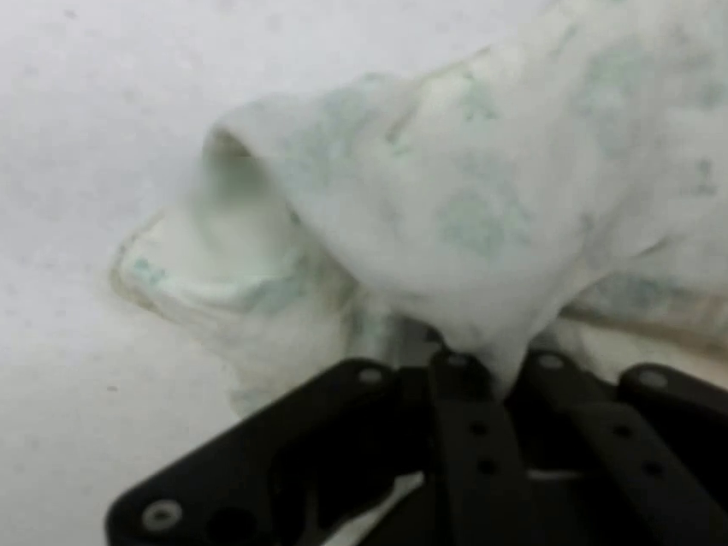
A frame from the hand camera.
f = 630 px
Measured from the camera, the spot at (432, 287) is 14 cm away.
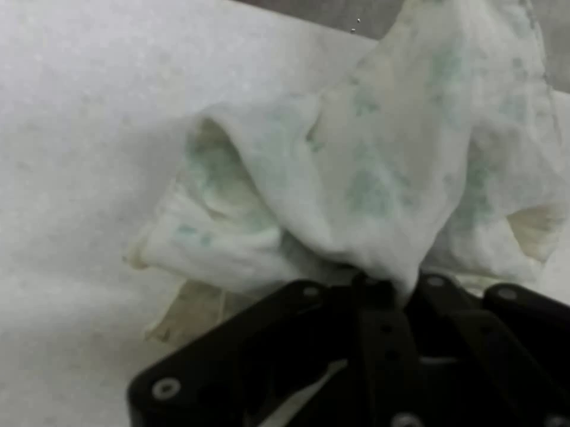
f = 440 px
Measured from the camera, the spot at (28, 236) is 14 cm away.
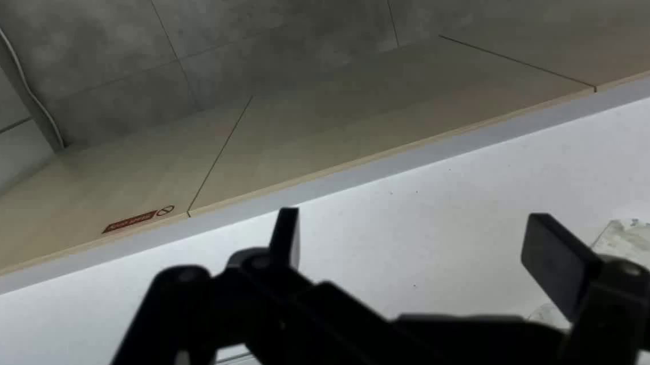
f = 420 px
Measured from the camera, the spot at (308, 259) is 42 cm away.
